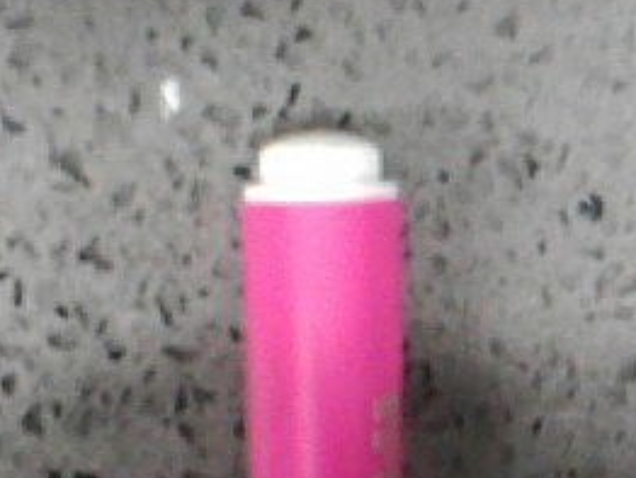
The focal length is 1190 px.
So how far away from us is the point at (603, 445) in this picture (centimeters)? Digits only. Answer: 13
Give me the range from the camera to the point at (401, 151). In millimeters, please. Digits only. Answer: 125
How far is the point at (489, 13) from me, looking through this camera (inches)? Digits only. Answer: 5
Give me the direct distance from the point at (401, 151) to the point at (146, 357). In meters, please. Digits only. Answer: 0.03
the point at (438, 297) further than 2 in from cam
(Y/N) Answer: Y.
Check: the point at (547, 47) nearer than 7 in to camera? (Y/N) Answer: Y.
